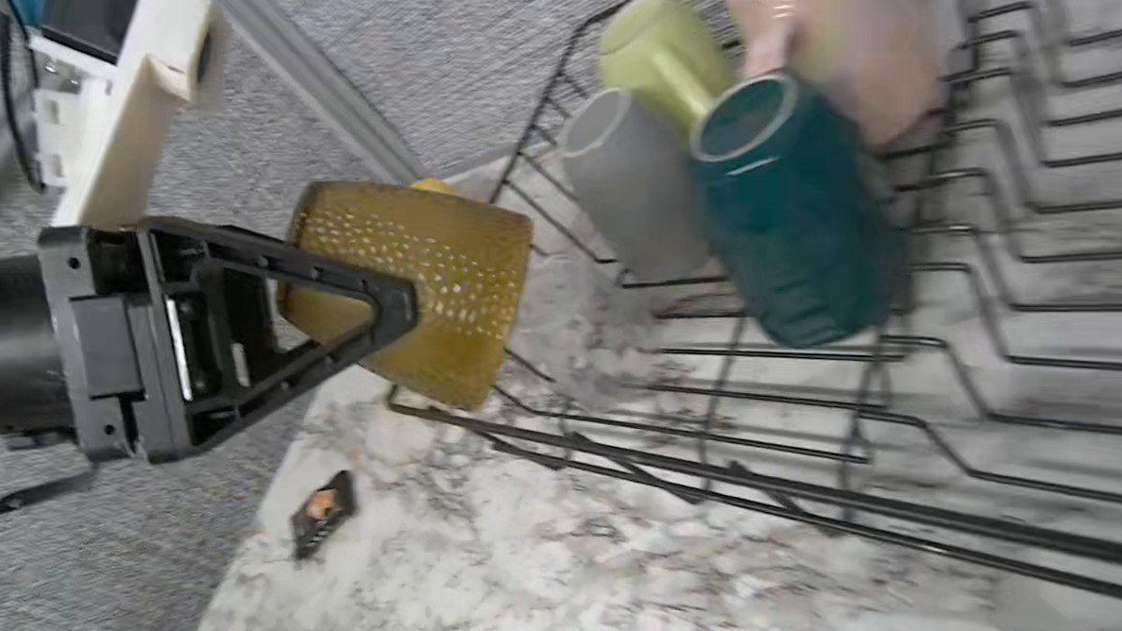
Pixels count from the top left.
What's the range from the camera to the small dark packet?
[1] 625 millimeters
[2] 311 millimeters
[3] 1257 millimeters
[4] 2527 millimeters
Answer: 1
How far does the small dark packet at <328, 508> sit from the amber tumbler at <453, 245>?
[1] 1340 millimeters
[2] 786 millimeters
[3] 461 millimeters
[4] 270 millimeters
Answer: 3
Measure longest side of the dark teal mug.
[1] 121 millimeters
[2] 61 millimeters
Answer: 1
